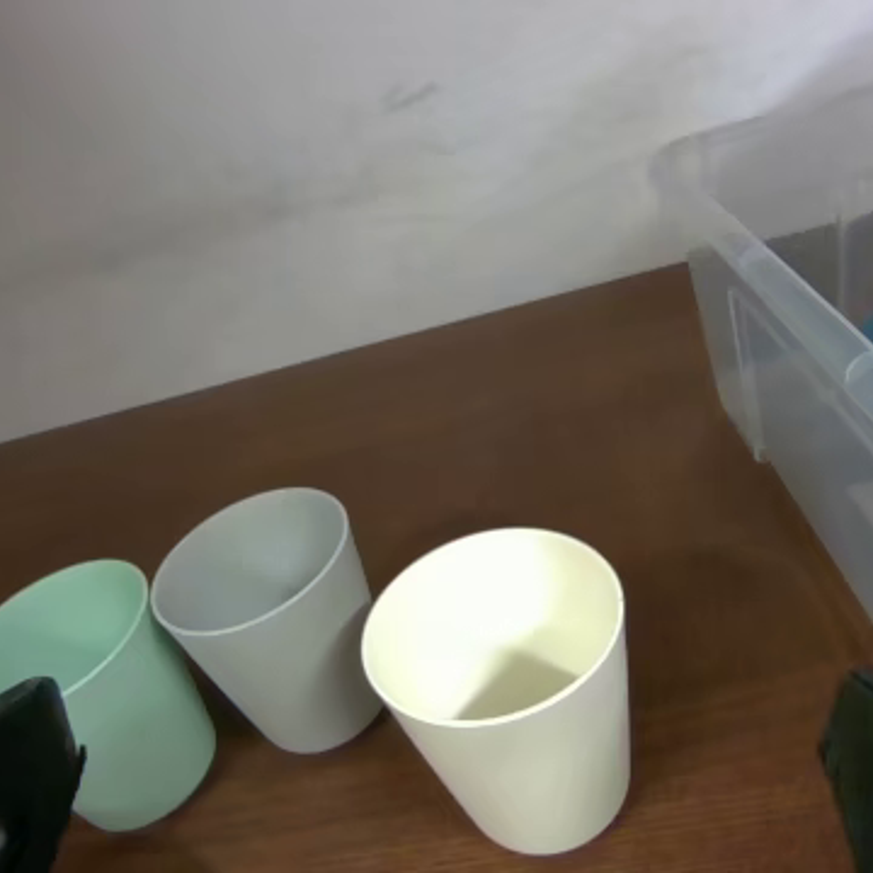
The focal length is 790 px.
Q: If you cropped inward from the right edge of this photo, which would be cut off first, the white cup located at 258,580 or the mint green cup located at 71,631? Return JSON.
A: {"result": "the white cup"}
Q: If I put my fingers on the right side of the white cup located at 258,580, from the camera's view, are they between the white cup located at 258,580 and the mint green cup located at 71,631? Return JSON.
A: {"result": "no"}
